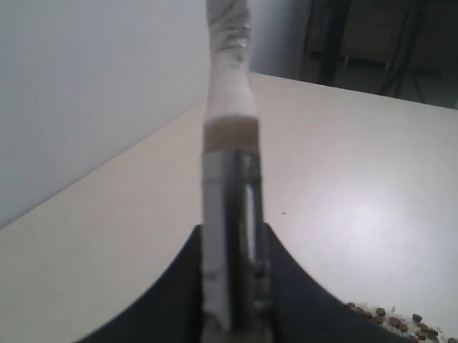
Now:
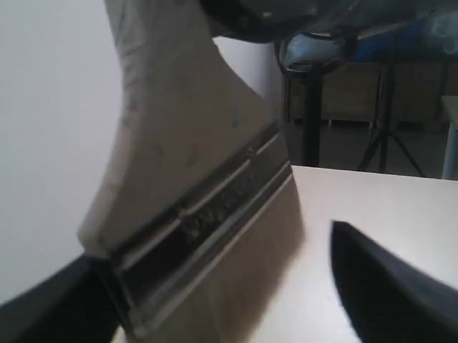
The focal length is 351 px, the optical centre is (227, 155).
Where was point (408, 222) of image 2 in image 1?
[415, 140]
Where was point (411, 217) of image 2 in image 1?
[419, 136]
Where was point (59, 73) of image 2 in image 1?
out of view
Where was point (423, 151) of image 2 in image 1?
[435, 97]
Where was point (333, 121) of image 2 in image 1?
[350, 58]
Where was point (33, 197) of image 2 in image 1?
[86, 64]
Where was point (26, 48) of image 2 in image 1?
out of view
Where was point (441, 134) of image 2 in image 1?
[456, 83]
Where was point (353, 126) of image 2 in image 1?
[369, 66]
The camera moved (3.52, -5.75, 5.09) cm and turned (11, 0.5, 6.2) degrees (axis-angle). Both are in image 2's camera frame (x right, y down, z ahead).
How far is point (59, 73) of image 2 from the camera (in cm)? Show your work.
In image 1: out of view, so can't triangulate
Estimated depth: about 43.6 cm
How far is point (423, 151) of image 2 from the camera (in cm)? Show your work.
In image 1: (435, 97)
Lens distortion: small
Corrected for the turn = (435, 97) rotated by (-11, -0.5, -6.2) degrees = (423, 144)
Parallax in y = 144 - 151 = -7 px, too small to triangulate
Estimated depth: about 321.7 cm
